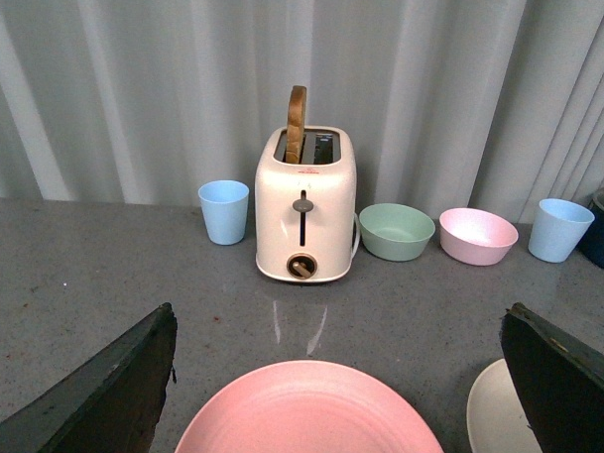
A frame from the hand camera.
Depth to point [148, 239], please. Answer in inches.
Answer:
~25.5 in
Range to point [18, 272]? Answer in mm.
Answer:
~559 mm
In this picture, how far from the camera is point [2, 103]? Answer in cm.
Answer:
~66.9 cm
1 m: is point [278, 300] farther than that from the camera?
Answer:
Nope
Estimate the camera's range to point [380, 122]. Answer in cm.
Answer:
~65.9 cm
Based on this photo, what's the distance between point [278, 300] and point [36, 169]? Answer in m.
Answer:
~0.529 m
